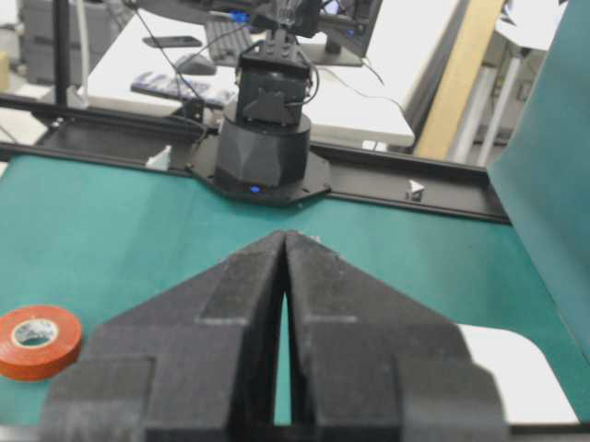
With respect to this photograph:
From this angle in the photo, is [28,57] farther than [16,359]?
Yes

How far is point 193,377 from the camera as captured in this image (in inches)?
3.08

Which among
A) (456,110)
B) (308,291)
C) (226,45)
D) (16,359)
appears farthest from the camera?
(456,110)

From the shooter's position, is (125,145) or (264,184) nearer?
(264,184)

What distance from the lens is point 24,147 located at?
31.35 inches

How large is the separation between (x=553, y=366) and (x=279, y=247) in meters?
0.549

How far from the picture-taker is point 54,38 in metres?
0.876

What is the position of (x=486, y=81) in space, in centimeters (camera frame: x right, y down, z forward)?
(83.8, -64.1, 258.0)

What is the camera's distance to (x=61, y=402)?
7.8 centimetres

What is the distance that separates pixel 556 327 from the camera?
26.03 inches

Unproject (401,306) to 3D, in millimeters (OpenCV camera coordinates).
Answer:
(18, 12, 97)

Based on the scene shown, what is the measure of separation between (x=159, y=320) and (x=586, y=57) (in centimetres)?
69.9

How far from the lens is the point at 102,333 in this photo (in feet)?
0.282

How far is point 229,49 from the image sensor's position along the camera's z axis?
1.343 meters

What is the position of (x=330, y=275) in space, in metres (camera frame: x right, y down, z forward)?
(0.007, 0.009, 0.112)

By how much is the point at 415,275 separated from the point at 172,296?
623mm

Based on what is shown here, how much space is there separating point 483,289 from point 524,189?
0.598ft

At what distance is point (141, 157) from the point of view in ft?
2.783

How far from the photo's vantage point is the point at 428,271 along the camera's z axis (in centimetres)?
71.5

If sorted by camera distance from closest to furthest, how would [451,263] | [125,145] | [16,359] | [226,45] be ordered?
[16,359] < [451,263] < [125,145] < [226,45]

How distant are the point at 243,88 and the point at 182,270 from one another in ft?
0.829

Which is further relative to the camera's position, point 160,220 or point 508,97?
point 508,97

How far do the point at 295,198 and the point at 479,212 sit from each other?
0.286 metres
